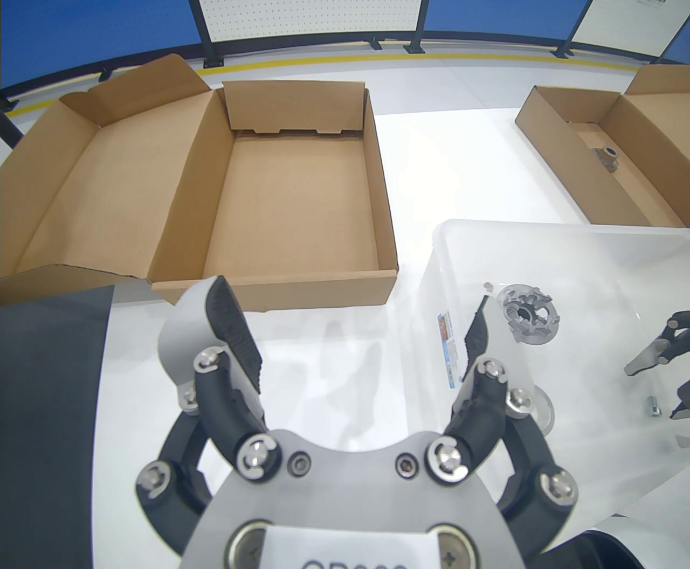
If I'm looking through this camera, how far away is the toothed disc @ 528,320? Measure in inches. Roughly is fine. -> approximately 9 inches
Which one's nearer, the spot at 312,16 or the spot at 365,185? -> the spot at 365,185
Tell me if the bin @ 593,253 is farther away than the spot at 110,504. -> yep
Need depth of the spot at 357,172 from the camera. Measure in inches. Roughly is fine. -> approximately 15 inches
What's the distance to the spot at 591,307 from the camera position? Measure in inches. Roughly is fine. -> approximately 11 inches
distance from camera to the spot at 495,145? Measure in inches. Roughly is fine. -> approximately 16 inches
